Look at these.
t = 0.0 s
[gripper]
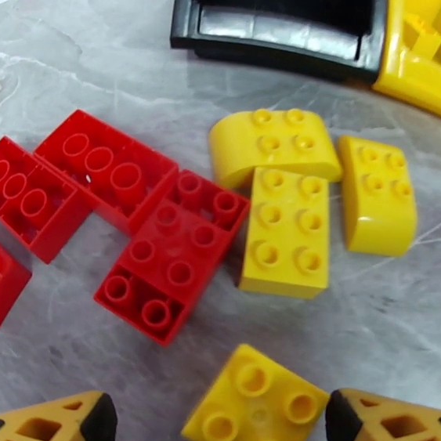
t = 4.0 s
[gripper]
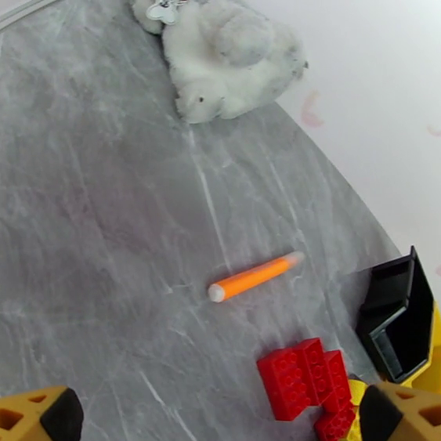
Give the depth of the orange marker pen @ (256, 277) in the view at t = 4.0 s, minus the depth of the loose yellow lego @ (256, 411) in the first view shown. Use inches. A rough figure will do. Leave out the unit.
8

